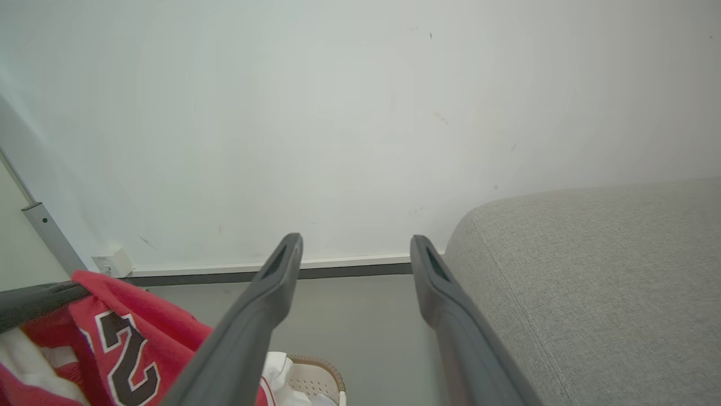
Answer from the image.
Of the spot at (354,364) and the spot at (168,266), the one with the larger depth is the spot at (168,266).
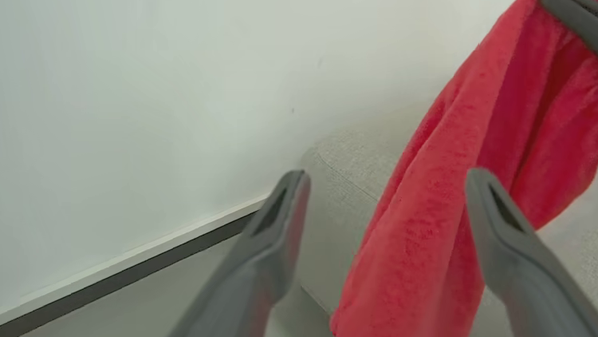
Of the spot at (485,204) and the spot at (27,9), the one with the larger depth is the spot at (27,9).
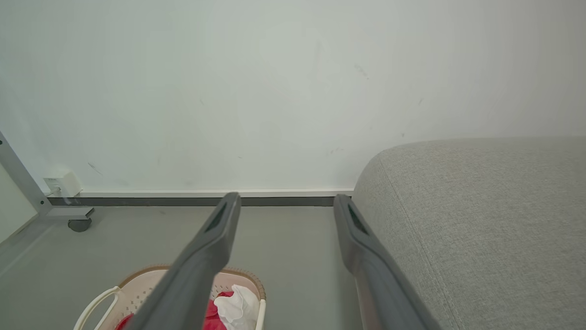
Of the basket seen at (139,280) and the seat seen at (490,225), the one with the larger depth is the basket.
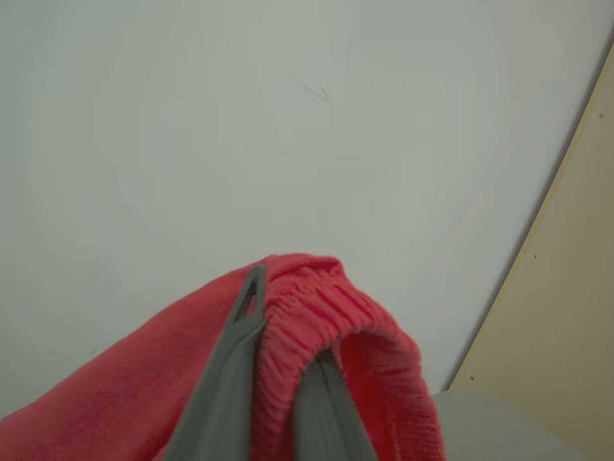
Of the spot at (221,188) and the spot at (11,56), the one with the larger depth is the spot at (221,188).
